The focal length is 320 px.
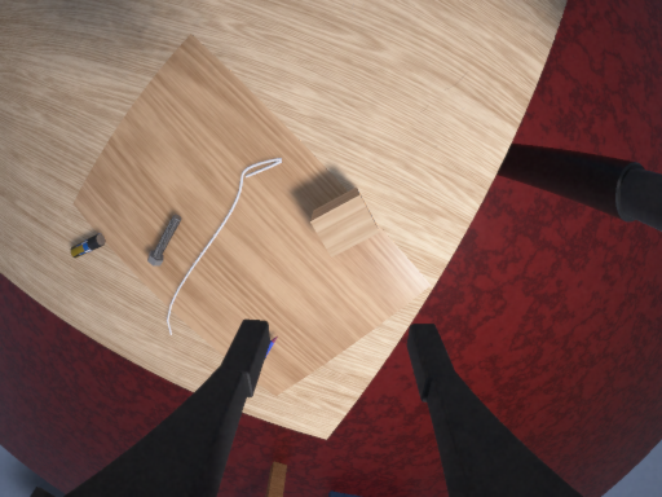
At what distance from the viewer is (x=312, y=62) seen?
305 millimetres

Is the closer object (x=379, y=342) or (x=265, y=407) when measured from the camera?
(x=379, y=342)

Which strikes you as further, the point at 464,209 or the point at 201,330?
the point at 201,330

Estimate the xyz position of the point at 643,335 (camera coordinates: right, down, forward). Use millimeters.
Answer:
(1821, 509, 1214)

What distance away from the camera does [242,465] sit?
151.2cm

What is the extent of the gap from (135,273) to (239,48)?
31.9 centimetres

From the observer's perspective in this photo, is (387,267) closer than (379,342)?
Yes

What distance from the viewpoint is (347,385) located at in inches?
17.58

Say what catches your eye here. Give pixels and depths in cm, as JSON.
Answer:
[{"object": "battery", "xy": [88, 245], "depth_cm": 35.9}, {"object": "block", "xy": [344, 223], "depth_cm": 31.3}, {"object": "bolt", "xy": [163, 242], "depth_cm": 36.0}]

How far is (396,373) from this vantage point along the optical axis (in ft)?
4.07

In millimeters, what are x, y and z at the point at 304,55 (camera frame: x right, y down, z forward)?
(-28, -205, 302)

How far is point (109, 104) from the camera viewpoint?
314mm

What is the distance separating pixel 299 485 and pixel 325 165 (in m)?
1.96

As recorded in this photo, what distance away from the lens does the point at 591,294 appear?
3.662 ft

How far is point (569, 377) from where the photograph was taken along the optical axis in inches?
50.51

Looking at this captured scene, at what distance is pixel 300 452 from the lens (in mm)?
1441

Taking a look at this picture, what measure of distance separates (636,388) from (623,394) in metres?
0.16

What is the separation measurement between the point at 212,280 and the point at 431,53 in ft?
1.22
